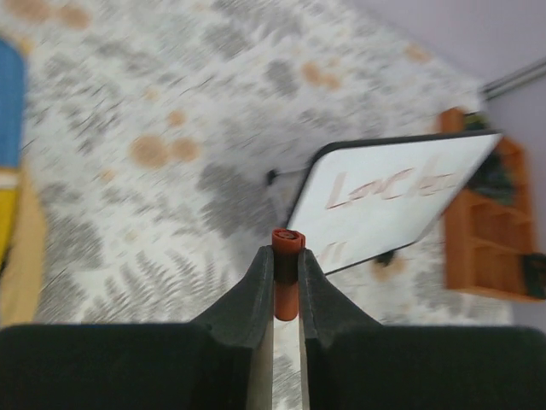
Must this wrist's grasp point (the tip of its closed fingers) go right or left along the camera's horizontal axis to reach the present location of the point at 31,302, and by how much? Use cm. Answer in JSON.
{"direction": "left", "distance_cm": 20.9}

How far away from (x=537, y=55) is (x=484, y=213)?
15.77 inches

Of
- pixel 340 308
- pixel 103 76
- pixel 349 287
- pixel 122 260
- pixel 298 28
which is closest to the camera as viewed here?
pixel 340 308

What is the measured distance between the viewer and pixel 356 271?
1.725 ft

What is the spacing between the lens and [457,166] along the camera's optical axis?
1.418ft

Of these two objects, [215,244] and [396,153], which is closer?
[396,153]

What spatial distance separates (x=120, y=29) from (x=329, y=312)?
0.448 metres

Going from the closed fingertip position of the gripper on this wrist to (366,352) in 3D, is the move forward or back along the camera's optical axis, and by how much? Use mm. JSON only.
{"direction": "back", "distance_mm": 117}

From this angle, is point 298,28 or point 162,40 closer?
point 162,40

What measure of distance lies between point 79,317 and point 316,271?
12.22 inches

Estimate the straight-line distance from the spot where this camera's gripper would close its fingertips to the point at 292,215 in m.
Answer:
0.180

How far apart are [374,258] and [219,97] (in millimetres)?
303

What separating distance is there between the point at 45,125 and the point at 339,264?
35.6 cm

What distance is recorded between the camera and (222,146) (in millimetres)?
458

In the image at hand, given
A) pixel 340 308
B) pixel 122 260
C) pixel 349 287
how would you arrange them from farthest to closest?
pixel 349 287 > pixel 122 260 > pixel 340 308

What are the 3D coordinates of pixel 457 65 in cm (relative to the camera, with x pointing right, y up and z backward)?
(42.1, 31.8, -80.9)

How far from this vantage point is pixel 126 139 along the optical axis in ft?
1.316

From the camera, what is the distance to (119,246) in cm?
37.5

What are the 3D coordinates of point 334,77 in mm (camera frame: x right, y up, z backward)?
(101, 206, -589)

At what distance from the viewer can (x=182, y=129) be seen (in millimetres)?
436

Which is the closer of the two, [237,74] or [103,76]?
[103,76]

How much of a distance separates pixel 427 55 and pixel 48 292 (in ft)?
2.560

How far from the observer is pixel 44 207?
35.0 cm

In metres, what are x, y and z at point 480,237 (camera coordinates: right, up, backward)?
(0.392, -0.062, -0.666)

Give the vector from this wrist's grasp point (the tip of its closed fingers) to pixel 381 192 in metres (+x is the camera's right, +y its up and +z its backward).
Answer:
(0.108, 0.033, -0.232)

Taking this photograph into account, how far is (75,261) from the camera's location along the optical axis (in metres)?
0.353

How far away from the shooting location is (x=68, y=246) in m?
0.353
